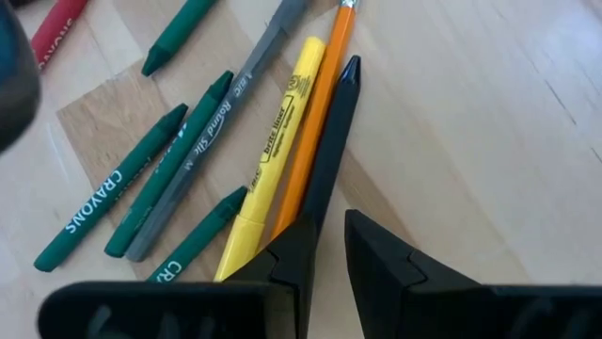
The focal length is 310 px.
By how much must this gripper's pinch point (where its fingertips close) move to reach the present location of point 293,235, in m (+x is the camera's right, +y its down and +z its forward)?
(-0.012, -0.002, -0.027)

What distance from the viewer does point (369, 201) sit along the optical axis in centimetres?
12.0

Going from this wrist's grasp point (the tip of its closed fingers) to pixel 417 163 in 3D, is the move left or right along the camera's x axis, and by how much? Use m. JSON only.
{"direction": "right", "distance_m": 0.035}

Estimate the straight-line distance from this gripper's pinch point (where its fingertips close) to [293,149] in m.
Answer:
0.03

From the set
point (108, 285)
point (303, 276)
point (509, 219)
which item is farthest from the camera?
point (509, 219)

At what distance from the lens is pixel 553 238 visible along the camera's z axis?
0.11m

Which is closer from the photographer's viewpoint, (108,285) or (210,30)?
(108,285)

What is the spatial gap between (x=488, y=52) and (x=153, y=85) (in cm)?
14.0

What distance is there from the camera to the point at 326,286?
119 millimetres

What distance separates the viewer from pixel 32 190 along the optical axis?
0.429 feet

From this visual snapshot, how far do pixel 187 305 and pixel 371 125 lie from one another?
10.3 cm

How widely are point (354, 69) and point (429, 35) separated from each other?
3.6cm

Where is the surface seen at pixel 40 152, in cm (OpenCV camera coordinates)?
(-11.5, -0.9, 13.2)

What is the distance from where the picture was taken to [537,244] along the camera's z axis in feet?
0.38

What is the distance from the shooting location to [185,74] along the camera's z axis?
13.0 centimetres

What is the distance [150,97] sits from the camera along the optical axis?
13.0cm

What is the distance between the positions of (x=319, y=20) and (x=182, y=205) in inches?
3.79

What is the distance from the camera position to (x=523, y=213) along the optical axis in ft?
0.38

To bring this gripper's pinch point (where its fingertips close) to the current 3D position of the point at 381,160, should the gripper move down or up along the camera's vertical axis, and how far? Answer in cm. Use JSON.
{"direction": "up", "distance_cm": 2.4}

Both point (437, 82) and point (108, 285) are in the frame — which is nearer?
point (108, 285)

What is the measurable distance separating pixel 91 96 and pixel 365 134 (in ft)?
0.39

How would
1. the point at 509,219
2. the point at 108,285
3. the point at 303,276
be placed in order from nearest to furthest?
the point at 108,285, the point at 303,276, the point at 509,219

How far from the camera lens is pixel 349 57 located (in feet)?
0.41

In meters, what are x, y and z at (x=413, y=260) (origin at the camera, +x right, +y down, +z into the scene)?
(0.025, 0.020, 0.068)

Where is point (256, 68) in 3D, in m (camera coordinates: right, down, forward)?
(-0.019, -0.042, 0.123)
